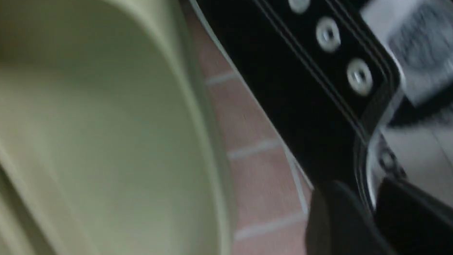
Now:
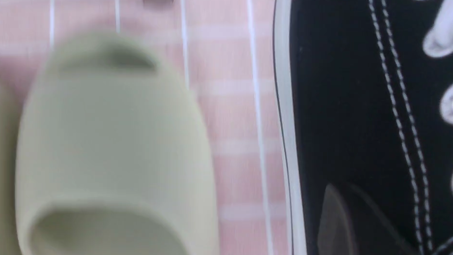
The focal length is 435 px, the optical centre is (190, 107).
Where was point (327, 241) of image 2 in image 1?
on the gripper
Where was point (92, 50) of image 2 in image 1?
out of view
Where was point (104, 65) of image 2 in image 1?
out of view
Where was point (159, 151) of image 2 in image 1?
out of view
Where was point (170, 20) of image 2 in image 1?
out of view
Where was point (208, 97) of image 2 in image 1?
out of view
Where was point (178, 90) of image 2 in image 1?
out of view
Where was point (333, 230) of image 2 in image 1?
on the gripper
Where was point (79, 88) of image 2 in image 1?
out of view
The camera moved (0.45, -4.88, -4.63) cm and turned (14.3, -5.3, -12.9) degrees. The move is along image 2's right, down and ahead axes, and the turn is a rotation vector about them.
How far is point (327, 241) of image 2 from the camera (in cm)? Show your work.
Same point in image 1: it moves with the camera, so can't triangulate
Estimated depth ≈ 10.9 cm
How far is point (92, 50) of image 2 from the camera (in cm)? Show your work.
Same point in image 1: out of view, so can't triangulate
Estimated depth ≈ 28.4 cm
